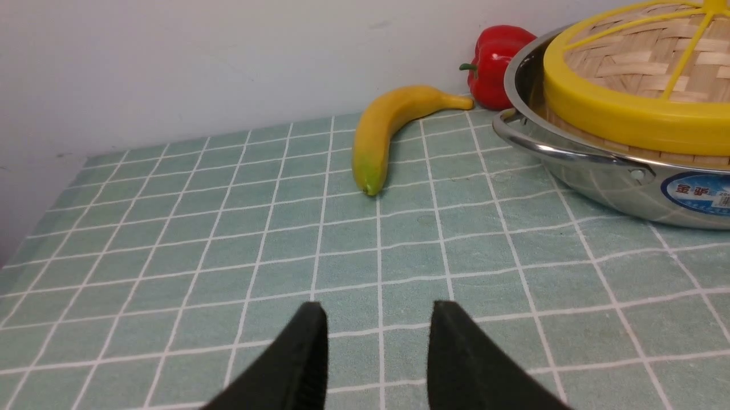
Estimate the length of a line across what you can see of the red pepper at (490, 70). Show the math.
Real size ≈ 7.7 cm
Edge pixels: (479, 103), (507, 25)
Size in pixels = sqrt((507 - 479)^2 + (103 - 25)^2) = 83 px
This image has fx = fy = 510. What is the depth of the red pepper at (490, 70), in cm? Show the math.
Depth = focal length * real size / size in pixels = 510 * 7.7 / 83 = 47.3 cm
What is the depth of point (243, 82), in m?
0.531
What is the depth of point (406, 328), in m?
0.313
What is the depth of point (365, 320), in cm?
32.2
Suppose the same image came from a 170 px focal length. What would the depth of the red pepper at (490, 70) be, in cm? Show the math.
Depth = focal length * real size / size in pixels = 170 * 7.7 / 83 = 15.8 cm
